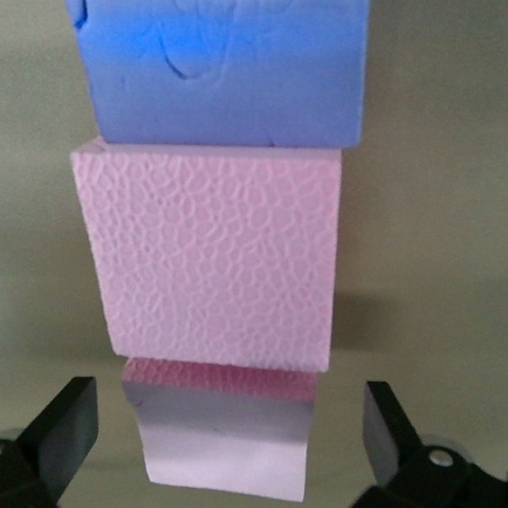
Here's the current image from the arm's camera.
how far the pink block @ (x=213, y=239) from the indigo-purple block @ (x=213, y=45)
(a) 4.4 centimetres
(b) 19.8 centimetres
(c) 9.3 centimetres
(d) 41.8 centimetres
(a) 4.4 centimetres
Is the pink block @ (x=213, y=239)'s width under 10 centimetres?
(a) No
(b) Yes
(b) Yes
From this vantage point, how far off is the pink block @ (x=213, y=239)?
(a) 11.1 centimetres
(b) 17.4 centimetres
(a) 11.1 centimetres
